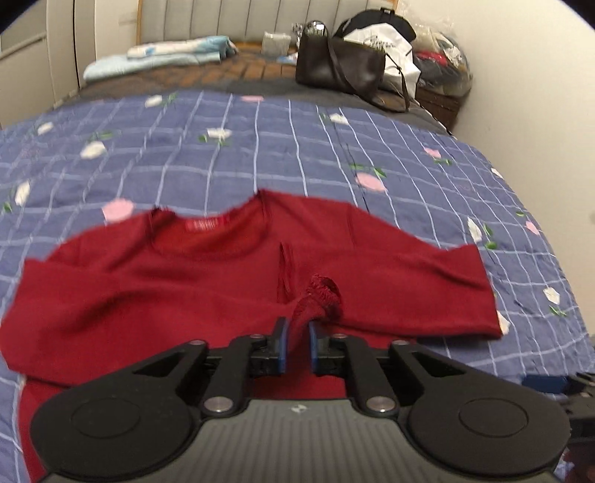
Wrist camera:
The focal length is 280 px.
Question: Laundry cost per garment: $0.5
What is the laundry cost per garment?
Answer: The laundry cost is $0.5 per garment.

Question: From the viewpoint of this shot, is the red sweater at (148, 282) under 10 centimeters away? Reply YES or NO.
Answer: NO.

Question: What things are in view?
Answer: A red long-sleeved top, a bed with a blue patterned cover, a dark handbag, other bags, a folded light blue cloth and black gripper jaws.

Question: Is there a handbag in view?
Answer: Yes, a dark one.

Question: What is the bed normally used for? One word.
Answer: Sleeping

